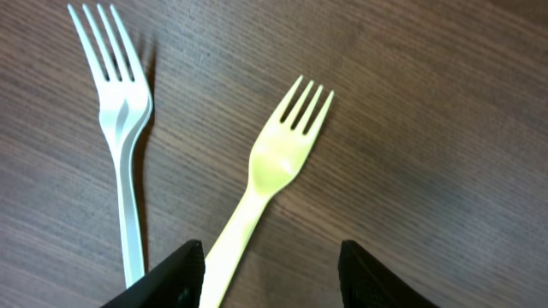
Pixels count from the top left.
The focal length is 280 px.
how far from the white fork at (124,92) are the gripper tips right now
[A] 22 cm
[B] 10 cm
[C] 46 cm
[D] 96 cm
B
